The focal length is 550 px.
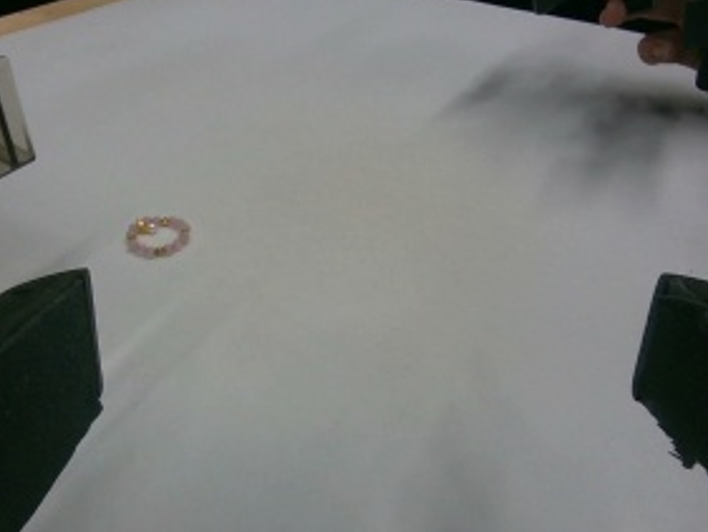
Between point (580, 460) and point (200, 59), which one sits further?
point (200, 59)

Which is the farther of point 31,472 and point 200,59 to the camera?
point 200,59

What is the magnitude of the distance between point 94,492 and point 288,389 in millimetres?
66

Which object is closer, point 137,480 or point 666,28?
point 137,480

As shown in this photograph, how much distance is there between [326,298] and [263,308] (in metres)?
0.026

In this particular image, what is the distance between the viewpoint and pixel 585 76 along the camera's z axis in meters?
0.419

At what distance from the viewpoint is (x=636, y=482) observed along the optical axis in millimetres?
173

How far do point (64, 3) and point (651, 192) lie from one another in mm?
542

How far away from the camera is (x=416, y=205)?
275 mm

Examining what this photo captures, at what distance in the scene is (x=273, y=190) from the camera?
27.4 centimetres

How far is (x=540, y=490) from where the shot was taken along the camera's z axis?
16.7 centimetres

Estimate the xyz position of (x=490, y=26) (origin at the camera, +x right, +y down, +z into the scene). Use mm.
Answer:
(118, -211, 492)

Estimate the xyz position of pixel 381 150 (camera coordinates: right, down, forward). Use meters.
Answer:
(0.015, -0.066, 0.314)

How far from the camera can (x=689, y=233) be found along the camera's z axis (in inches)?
10.93

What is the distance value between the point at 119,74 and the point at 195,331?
246 mm

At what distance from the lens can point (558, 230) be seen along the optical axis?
27.0cm

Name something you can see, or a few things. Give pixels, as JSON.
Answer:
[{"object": "bracelet", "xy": [162, 235]}]

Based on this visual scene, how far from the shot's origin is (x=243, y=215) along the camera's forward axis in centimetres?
25.6
